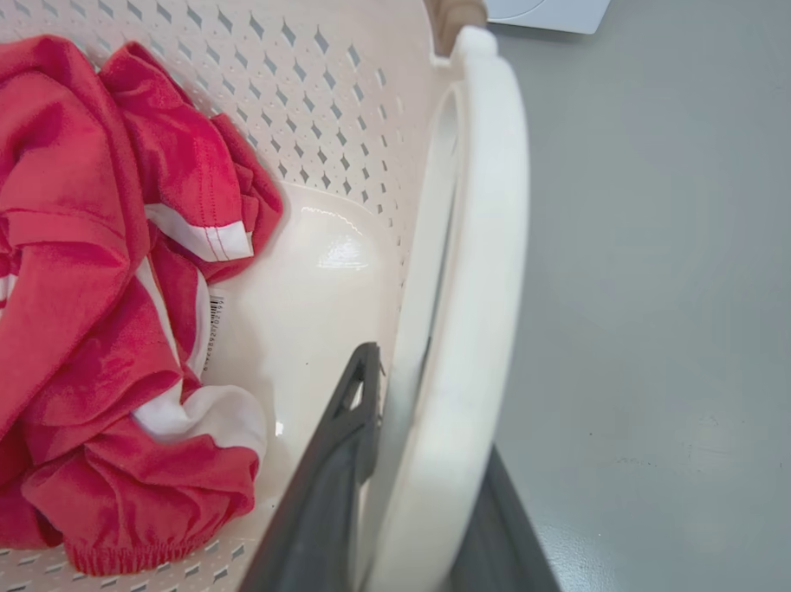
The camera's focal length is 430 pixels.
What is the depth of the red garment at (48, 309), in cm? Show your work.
True size ≈ 18.1 cm
Edge pixels: (27, 546), (73, 45)
Size in the image = √((73 − 27)² + (546 − 45)²) = 503 px
Depth = focal length × true size ÷ size in the image = 430 × 18.1 ÷ 503 = 15.5 cm
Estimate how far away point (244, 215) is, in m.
0.19
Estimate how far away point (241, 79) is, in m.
0.17
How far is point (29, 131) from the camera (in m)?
0.14
